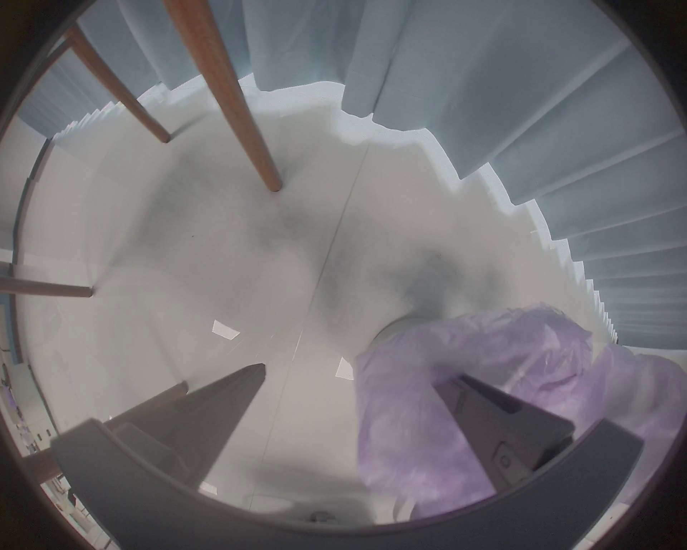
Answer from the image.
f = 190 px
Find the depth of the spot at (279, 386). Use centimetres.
~27.6 cm.
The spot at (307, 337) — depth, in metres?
~0.287 m.
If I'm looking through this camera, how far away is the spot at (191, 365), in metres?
~0.255 m.
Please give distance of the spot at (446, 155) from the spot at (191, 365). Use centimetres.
~65.8 cm.
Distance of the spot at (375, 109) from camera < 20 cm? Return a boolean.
False
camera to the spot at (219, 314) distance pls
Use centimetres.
~27.0 cm.
